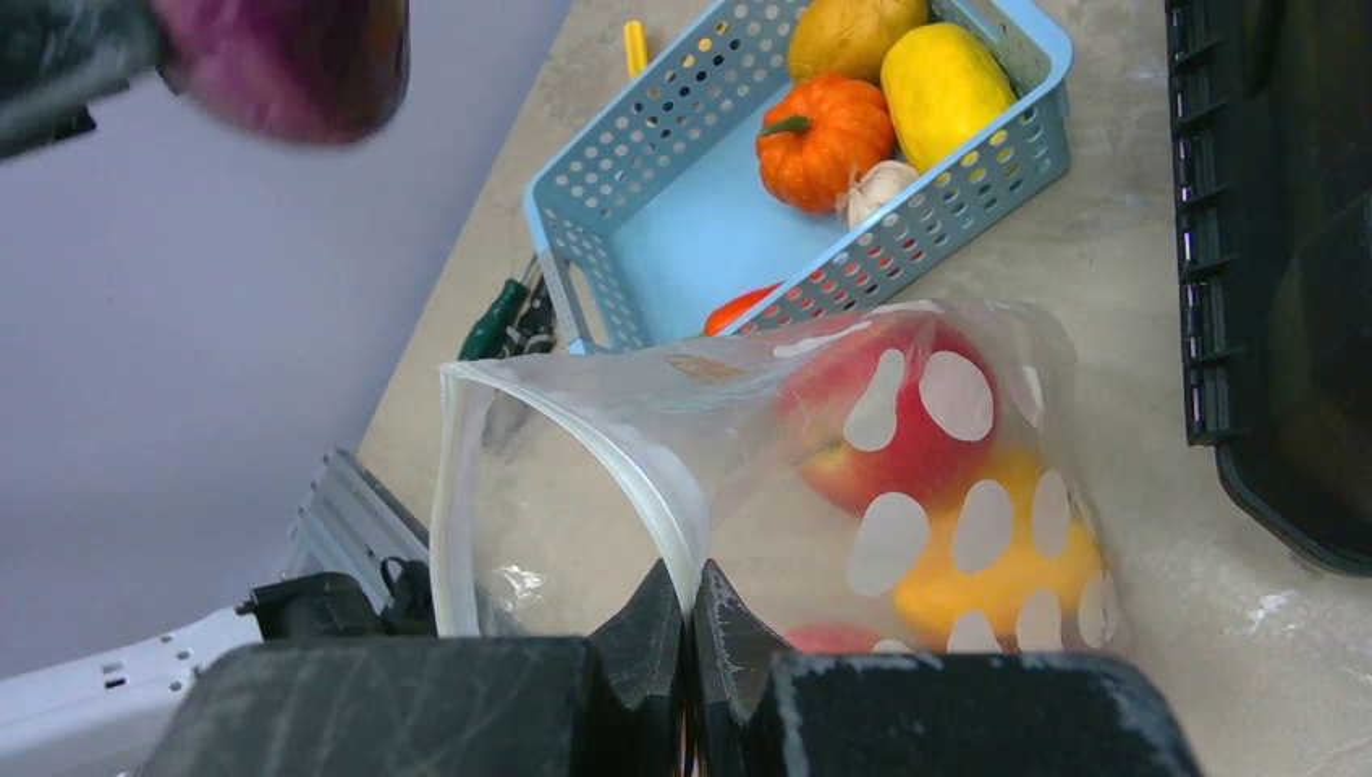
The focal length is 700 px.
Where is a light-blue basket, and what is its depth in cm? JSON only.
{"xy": [654, 214], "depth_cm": 53.5}
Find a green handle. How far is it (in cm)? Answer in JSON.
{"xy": [487, 331], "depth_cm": 58.7}
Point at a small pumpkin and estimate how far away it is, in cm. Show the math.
Position in the image: (825, 138)
Endpoints: (770, 192), (874, 88)
Span in pixels = √((874 − 770)² + (192 − 88)²) = 147 px
Actual span ≈ 8.2 cm
Depth = focal length × actual span ÷ span in pixels = 700 × 8.2 ÷ 147 = 39.0 cm
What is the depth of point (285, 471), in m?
0.684
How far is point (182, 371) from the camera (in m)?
0.591
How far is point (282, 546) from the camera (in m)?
0.710
